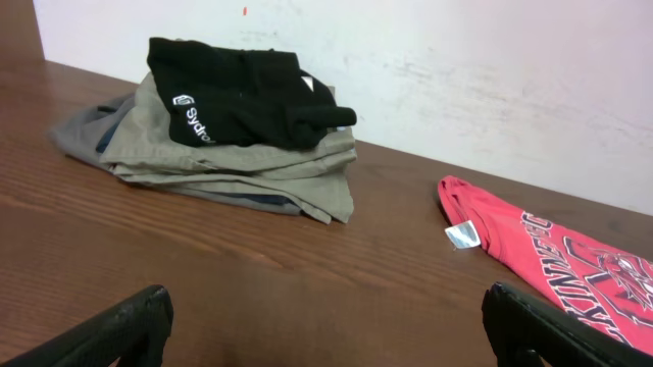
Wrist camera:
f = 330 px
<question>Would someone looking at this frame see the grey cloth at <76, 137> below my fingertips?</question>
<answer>No.</answer>
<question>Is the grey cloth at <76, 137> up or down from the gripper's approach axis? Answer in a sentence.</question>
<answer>Shift down.</answer>
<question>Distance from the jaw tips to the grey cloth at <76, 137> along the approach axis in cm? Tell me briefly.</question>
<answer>Still 28.4 centimeters.</answer>
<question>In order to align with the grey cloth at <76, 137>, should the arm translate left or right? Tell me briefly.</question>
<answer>From what I can see, left.</answer>
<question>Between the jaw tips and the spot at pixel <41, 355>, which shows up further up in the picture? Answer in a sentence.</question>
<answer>The jaw tips are further up in the picture.</answer>
